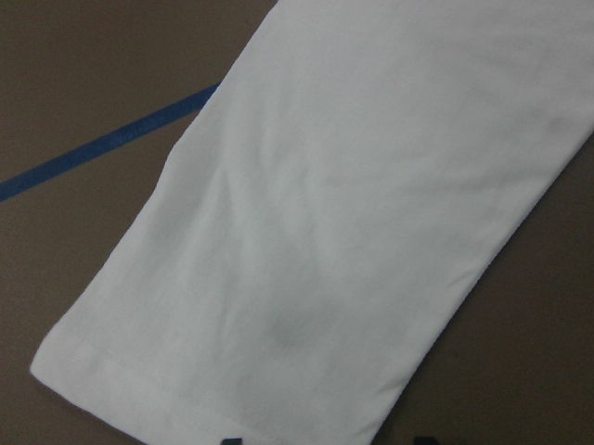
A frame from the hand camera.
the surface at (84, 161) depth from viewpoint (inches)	8.1
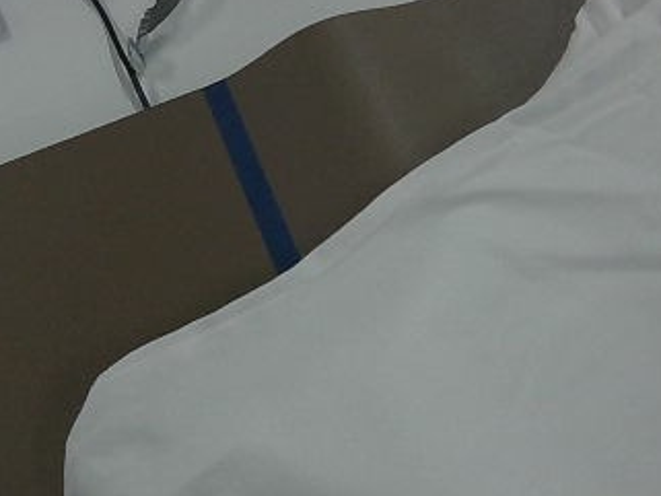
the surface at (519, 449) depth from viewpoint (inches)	12.2
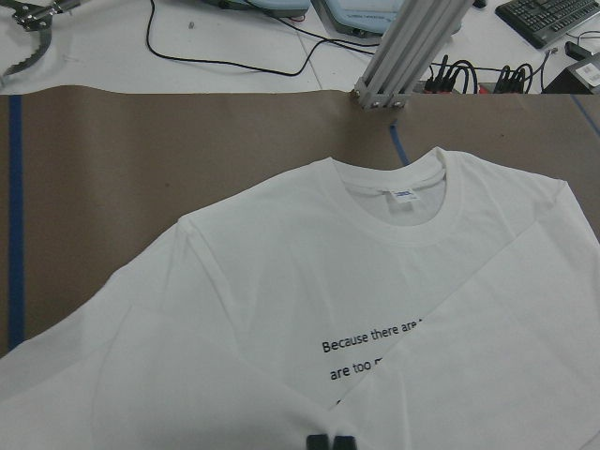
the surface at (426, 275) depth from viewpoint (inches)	17.6
